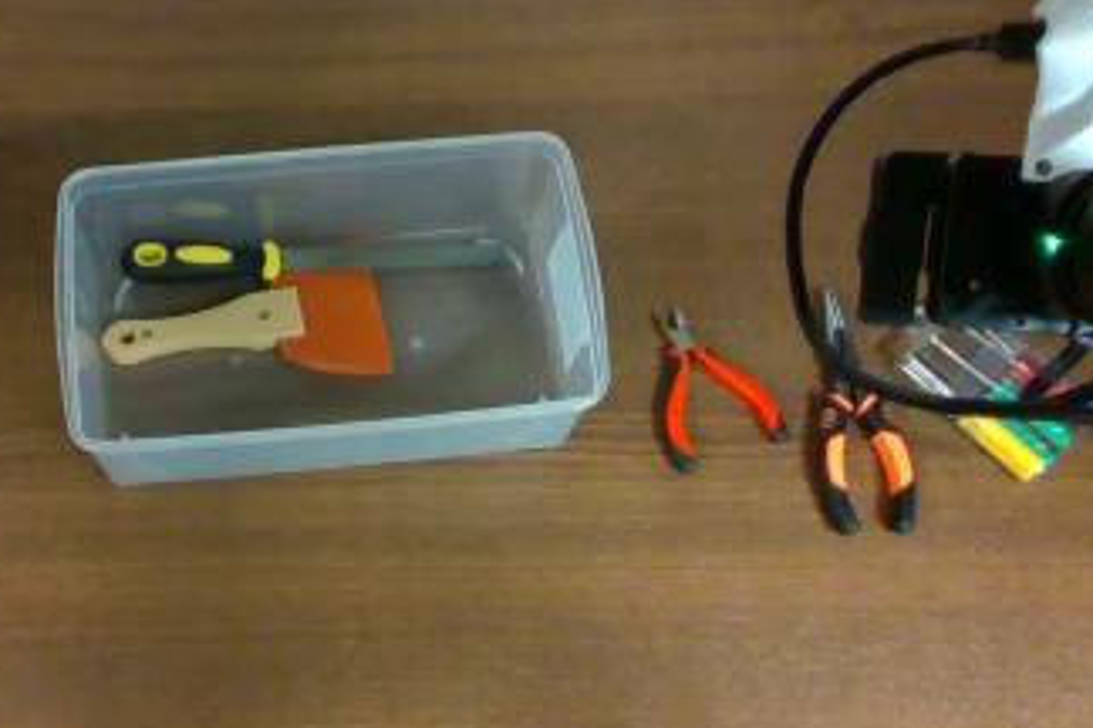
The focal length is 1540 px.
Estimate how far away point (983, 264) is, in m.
0.581
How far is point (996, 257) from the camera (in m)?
0.581
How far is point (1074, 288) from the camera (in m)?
0.536
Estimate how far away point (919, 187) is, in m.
0.599
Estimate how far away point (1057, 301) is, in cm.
55.2
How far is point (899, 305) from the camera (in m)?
0.609
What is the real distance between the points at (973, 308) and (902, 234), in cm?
4.0
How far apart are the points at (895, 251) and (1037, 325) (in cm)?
5.8
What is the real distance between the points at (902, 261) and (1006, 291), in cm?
4.0
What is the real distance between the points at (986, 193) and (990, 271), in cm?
2.9
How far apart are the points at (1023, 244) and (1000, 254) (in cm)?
1.7
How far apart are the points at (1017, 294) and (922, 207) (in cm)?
4.9
